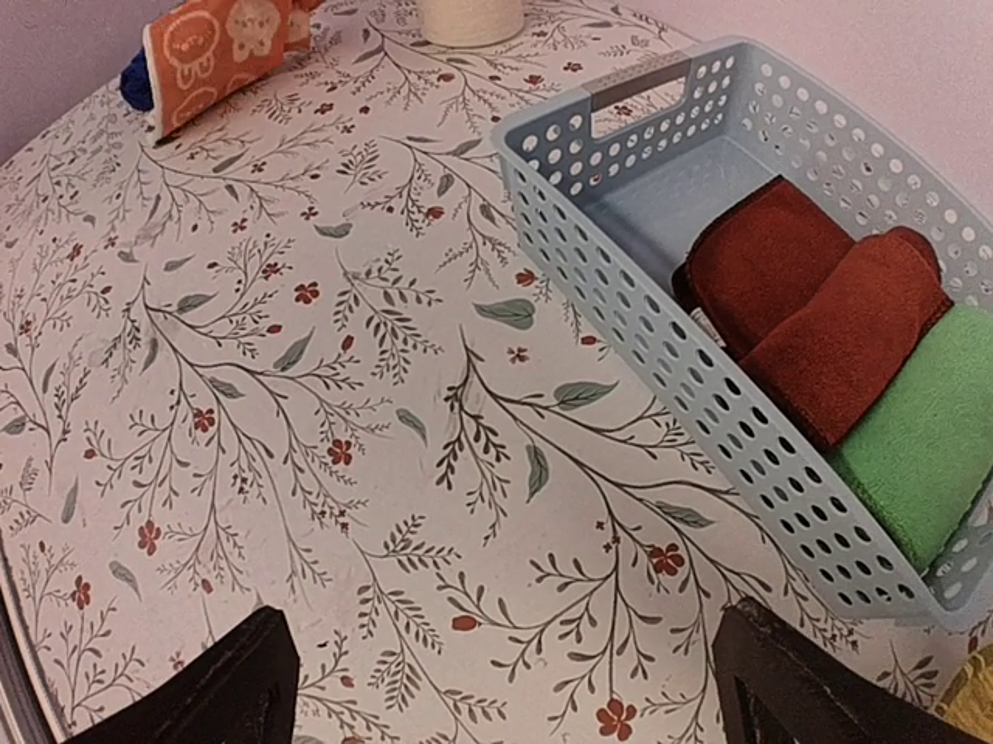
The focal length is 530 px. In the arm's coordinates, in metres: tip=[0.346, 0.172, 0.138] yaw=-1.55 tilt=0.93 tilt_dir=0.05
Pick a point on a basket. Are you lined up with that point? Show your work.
Basket: at (753, 120)
Spot straight below the gripper: (518, 633)
Gap right in the picture ≈ 0.174 m
Gap up in the picture ≈ 0.298 m
Picture right, in the arm's axes = (cos(yaw), sin(yaw)) = (cos(-1.55), sin(-1.55)) = (0.021, -1.000)
Picture up, in the arm's axes = (-sin(yaw), cos(yaw)) = (1.000, 0.021)
Move = gap right × picture right + gap up × picture up = 0.174 × (0.021, -1.000) + 0.298 × (1.000, 0.021) = (0.302, -0.168) m
New position = tip + move = (0.346, 0.172) + (0.302, -0.168) = (0.648, 0.004) m
Length of the move = √(0.302² + (-0.168)²) = 0.346 m
Lined up (within 0.02 m)? 0.346 ≥ 0.02, so no
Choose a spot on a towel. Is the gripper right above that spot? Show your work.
Towel: at (829, 360)
Spot straight below the gripper: (518, 633)
Gap right in the picture ≈ 0.136 m
Gap up in the picture ≈ 0.095 m
Picture right, in the arm's axes = (cos(yaw), sin(yaw)) = (cos(-1.55), sin(-1.55)) = (0.021, -1.000)
Picture up, in the arm's axes = (-sin(yaw), cos(yaw)) = (1.000, 0.021)
Move = gap right × picture right + gap up × picture up = 0.136 × (0.021, -1.000) + 0.095 × (1.000, 0.021) = (0.098, -0.134) m
New position = tip + move = (0.346, 0.172) + (0.098, -0.134) = (0.444, 0.038) m
Length of the move = √(0.098² + (-0.134)²) = 0.166 m
Lined up (within 0.02 m)? 0.166 ≥ 0.02, so no
